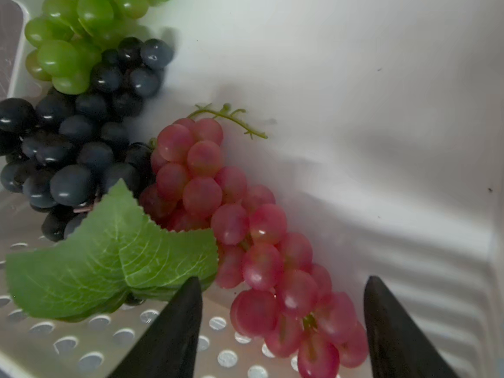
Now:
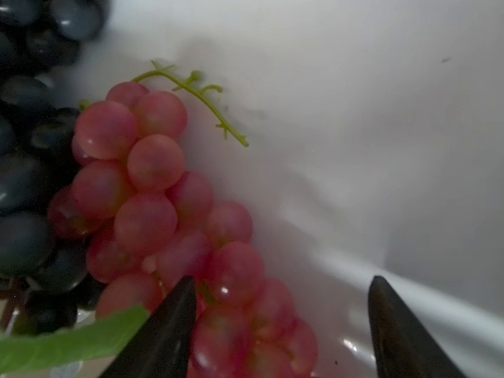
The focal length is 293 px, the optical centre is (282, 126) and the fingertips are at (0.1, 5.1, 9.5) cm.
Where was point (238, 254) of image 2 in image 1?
[268, 210]
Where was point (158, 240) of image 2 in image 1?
[212, 205]
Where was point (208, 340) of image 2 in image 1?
[255, 263]
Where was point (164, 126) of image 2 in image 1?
[209, 138]
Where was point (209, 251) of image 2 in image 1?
[246, 215]
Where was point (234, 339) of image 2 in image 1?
[272, 264]
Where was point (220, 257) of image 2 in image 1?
[256, 212]
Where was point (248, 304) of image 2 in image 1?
[279, 243]
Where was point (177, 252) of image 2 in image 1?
[225, 215]
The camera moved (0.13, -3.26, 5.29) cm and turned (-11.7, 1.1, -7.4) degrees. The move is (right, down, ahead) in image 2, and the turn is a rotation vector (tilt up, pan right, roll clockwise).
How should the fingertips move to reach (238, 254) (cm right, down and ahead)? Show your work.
Match in image 1: (268, 210)
Lens distortion: small
Corrected for the turn = (268, 210) rotated by (11.7, -1.1, 7.4) degrees = (256, 146)
Parallax in y = 146 - 254 = -108 px
Pixels from centre = 146 - 126 = 20 px
Depth = (focal length · move down - pixels from centre · move ahead) / parallax = (293 · (-3.26) - 20 · 5.29) / (-108) = (-955.18 - 105.8) / (-108) = -1060.98 / (-108) = 9.8 cm
Right of the camera ≈ -1.5 cm
Down from the camera ≈ 4.0 cm
Offset = (right, down, depth) - fingertips = (-1.5, 4.0, 9.8) - (0.1, 5.1, 9.5) = (-1.6, -1.1, 0.3) cm
Is that point where the fingertips would close? maybe
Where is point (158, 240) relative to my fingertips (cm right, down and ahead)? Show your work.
Match in image 1: (212, 205)
Lens distortion: small
Corrected for the turn = (212, 205) rotated by (11.7, -1.1, 7.4) degrees = (203, 134)
Parallax in y = 134 - 240 = -106 px
Pixels from centre = 134 - 126 = 8 px
Depth = (focal length · move down - pixels from centre · move ahead) / parallax = (293 · (-3.26) - 8 · 5.29) / (-106) = (-955.18 - 42.32) / (-106) = -997.5 / (-106) = 9.4 cm
Right of the camera ≈ -4.0 cm
Down from the camera ≈ 3.4 cm
Offset = (right, down, depth) - fingertips = (-4.0, 3.4, 9.4) - (0.1, 5.1, 9.5) = (-4.1, -1.7, -0.1) cm
Is that point where the fingertips would close? maybe
